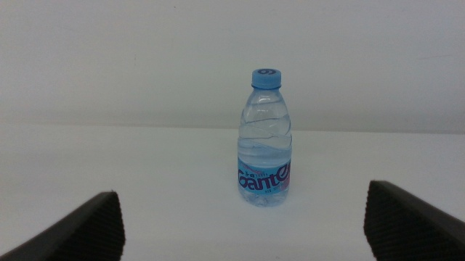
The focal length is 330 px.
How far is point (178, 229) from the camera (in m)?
0.369
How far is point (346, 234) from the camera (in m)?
0.361
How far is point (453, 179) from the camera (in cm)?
45.6
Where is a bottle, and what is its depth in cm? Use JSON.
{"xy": [265, 137], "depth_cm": 34.8}
